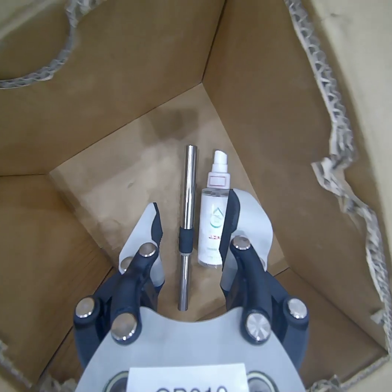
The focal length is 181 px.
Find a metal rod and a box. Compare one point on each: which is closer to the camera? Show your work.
Metal rod: at (189, 179), depth ≈ 21.9 cm
Box: at (282, 129), depth ≈ 12.5 cm
Compare the depths: 12.5 < 21.9
Answer: box
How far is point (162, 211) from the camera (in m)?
0.239
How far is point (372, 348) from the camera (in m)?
0.143
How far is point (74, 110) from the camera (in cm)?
13.3
